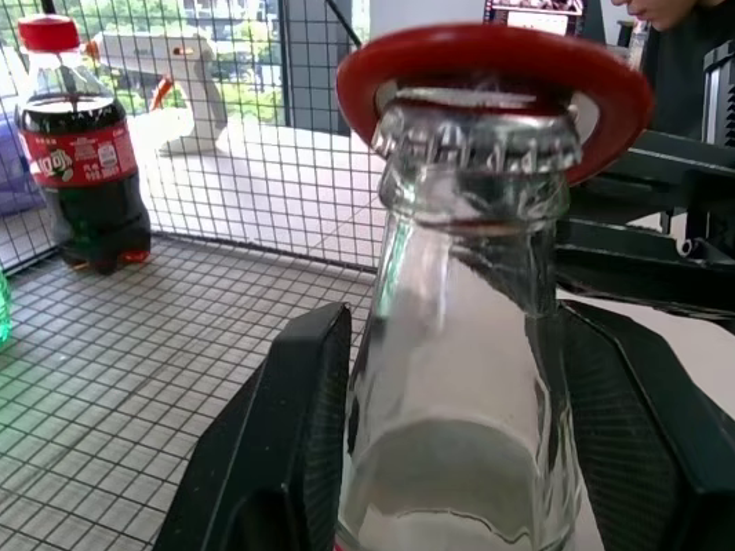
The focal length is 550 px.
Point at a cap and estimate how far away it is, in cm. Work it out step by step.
Pixel: (53, 33)
Edges: (48, 15), (48, 51)
Size in pixels = 51 - 15 = 36 px
Actual size ~ 2.0 cm
Distance = focal length * actual size / size in pixels = 550 * 2.0 / 36 = 30.6 cm
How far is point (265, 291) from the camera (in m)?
0.348
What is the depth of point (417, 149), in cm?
7.5
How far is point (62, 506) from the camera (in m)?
0.209
